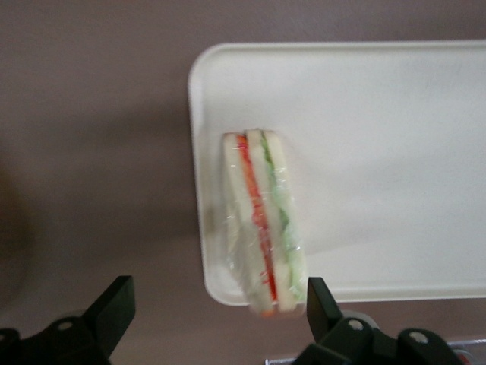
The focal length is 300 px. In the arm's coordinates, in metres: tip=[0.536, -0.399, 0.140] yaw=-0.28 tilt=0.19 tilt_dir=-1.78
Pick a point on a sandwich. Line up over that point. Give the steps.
Sandwich: pixel (264, 225)
Going straight down, the gripper lands at: (228, 204)
Error right in the picture ≈ 0.028 m
Error up in the picture ≈ -0.001 m
Picture right, in the arm's axes = (cos(yaw), sin(yaw)) = (cos(-0.28), sin(-0.28)) = (0.961, -0.276)
Picture up, in the arm's axes = (-sin(yaw), cos(yaw)) = (0.276, 0.961)
Move = error right × picture right + error up × picture up = 0.028 × (0.961, -0.276) + (-0.001) × (0.276, 0.961) = (0.027, -0.009) m
Target = tip + move = (0.536, -0.399) + (0.027, -0.009) = (0.563, -0.408) m
Distance to move = √(0.027² + (-0.009)²) = 0.028 m
Already lined up (within 0.02 m)? 0.028 ≥ 0.02, so no
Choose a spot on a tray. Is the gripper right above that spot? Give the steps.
Tray: pixel (380, 113)
Going straight down, the gripper lands at: (228, 204)
Error right in the picture ≈ 0.138 m
Error up in the picture ≈ 0.075 m
Picture right, in the arm's axes = (cos(yaw), sin(yaw)) = (cos(-0.28), sin(-0.28)) = (0.961, -0.276)
Picture up, in the arm's axes = (-sin(yaw), cos(yaw)) = (0.276, 0.961)
Move = error right × picture right + error up × picture up = 0.138 × (0.961, -0.276) + 0.075 × (0.276, 0.961) = (0.153, 0.034) m
Target = tip + move = (0.536, -0.399) + (0.153, 0.034) = (0.689, -0.365) m
Distance to move = √(0.153² + 0.034²) = 0.157 m
Lined up (within 0.02 m)? 0.157 ≥ 0.02, so no
